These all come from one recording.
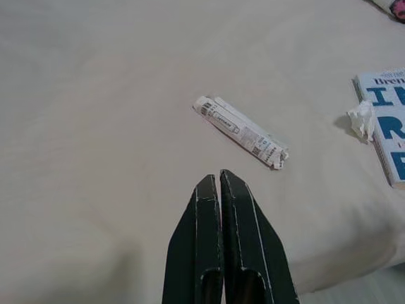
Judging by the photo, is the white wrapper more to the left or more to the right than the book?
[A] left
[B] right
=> [A] left
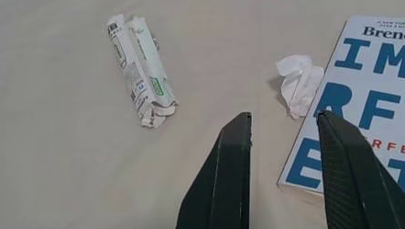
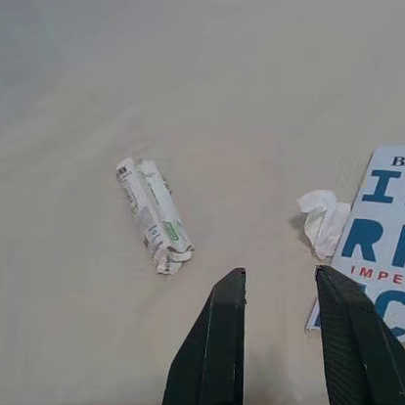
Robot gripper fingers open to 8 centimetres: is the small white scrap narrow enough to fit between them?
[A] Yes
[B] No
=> [A] Yes
